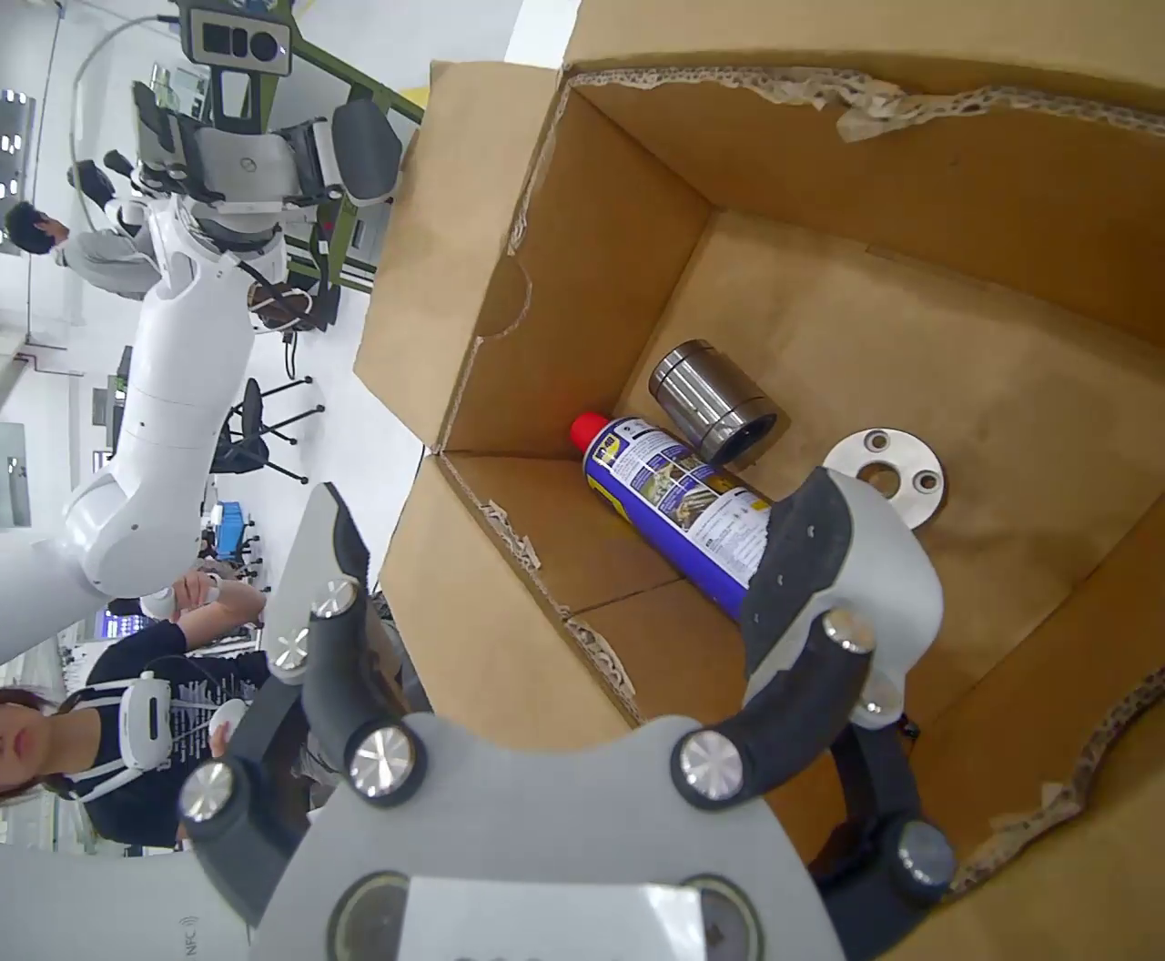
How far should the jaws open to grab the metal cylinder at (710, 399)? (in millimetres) About 52 millimetres.
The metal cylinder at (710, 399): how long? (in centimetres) I'd put the metal cylinder at (710, 399) at 8.2 centimetres.
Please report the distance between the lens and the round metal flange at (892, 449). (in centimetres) Maybe 21.5 centimetres.
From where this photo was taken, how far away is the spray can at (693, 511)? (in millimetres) Maybe 254 millimetres.
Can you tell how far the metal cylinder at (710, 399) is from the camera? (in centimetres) Its depth is about 26.1 centimetres.
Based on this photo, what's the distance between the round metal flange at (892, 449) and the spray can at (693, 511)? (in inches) ~4.3 inches
